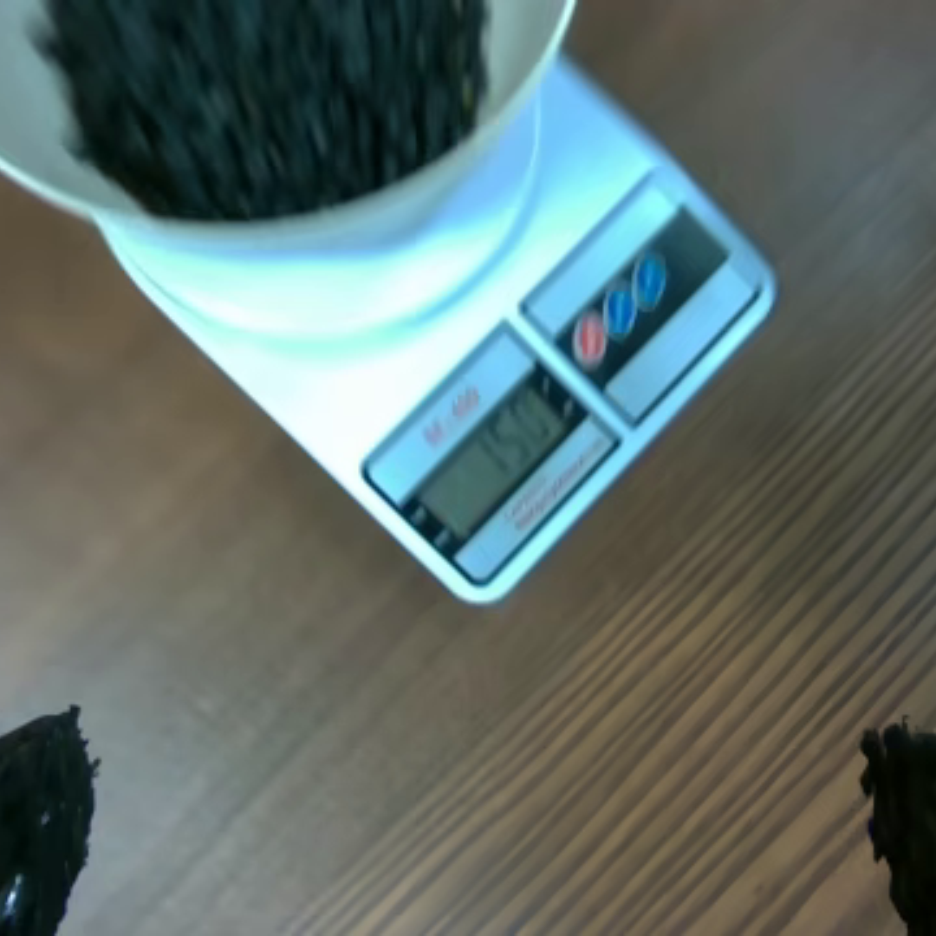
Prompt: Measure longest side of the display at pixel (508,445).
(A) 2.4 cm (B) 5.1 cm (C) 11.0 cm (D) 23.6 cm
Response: B

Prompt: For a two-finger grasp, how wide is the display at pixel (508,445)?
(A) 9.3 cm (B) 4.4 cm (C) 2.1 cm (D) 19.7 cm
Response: C

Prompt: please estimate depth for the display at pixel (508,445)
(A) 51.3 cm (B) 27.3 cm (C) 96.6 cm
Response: B

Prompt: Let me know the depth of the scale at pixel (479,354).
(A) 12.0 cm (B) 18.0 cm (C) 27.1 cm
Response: C

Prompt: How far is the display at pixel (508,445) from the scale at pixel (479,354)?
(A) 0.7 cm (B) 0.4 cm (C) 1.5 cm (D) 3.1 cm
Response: D

